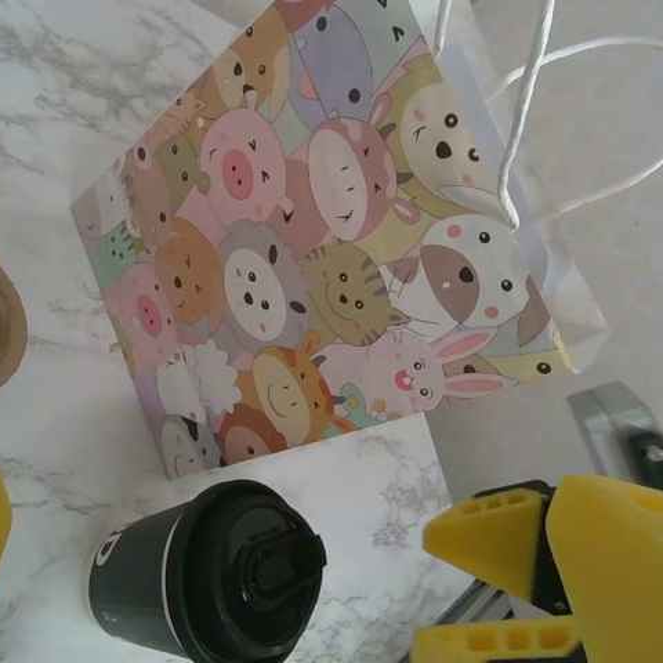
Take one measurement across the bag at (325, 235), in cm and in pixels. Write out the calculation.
Physical size ≈ 20.2 cm
Edge pixels: (250, 26), (392, 418)
Size in the image = √((392 − 250)² + (418 − 26)²) = 417 px
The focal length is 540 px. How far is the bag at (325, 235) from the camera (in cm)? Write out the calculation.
Depth = focal length × physical size / size in the image = 540 × 20.2 / 417 = 26.2 cm
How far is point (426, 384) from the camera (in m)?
0.243
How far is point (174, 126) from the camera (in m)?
0.305
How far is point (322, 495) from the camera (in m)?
0.486
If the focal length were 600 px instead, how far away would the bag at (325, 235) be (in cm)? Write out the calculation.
Depth = focal length × physical size / size in the image = 600 × 20.2 / 417 = 29.1 cm
